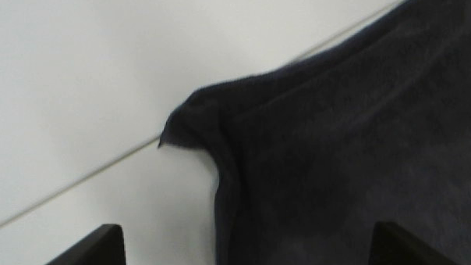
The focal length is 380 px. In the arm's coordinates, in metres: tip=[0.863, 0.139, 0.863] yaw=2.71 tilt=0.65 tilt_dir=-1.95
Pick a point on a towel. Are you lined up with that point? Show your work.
Towel: at (350, 174)
Where the gripper would land if lowered straight down: (250, 258)
Offset right in the picture ≈ 0.069 m
Offset up in the picture ≈ 0.056 m
Picture right, in the arm's axes = (cos(yaw), sin(yaw)) = (cos(2.71), sin(2.71)) = (-0.908, 0.418)
Picture up, in the arm's axes = (-sin(yaw), cos(yaw)) = (-0.418, -0.908)
Move = offset right × picture right + offset up × picture up = 0.069 × (-0.908, 0.418) + 0.056 × (-0.418, -0.908) = (-0.086, -0.022) m
Target = tip + move = (0.863, 0.139) + (-0.086, -0.022) = (0.777, 0.117) m
Distance to move = √((-0.086)² + (-0.022)²) = 0.089 m
Lined up (within 0.02 m)? 0.089 ≥ 0.02, so no
